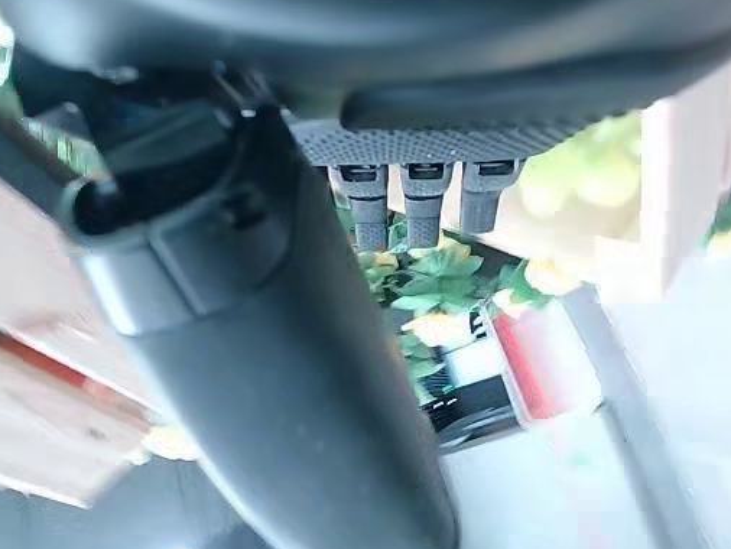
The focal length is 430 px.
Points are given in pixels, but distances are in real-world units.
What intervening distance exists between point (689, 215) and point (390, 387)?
0.562 ft

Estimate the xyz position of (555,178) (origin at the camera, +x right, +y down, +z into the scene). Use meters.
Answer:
(0.115, -0.059, 0.268)

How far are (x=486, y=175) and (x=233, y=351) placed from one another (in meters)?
0.09

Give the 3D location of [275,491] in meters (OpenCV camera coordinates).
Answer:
(-0.015, 0.036, 0.072)

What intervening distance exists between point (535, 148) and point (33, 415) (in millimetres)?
270

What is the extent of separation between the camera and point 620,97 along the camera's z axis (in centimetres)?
6.2

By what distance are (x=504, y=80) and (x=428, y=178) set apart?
0.08 metres

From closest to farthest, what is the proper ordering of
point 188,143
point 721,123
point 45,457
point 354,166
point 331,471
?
point 188,143 < point 331,471 < point 354,166 < point 721,123 < point 45,457

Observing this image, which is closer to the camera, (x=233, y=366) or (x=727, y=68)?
(x=233, y=366)

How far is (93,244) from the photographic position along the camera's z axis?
5.1 cm

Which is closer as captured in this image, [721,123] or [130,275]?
[130,275]

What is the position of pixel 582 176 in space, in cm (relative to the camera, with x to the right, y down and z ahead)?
(12.7, -5.7, 25.7)

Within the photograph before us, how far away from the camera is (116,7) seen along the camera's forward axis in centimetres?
4.8

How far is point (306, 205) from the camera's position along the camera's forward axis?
0.06m

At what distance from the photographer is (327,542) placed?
79mm

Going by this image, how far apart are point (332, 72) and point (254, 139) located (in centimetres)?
1.3

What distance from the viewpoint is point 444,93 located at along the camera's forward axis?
0.199ft

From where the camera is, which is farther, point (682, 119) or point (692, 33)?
point (682, 119)

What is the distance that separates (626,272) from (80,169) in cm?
26.5

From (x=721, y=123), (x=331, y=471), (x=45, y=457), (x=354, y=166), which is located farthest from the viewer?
(x=45, y=457)

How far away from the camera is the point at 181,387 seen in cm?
6.1

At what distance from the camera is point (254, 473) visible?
6.9cm

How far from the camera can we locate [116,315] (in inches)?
2.21
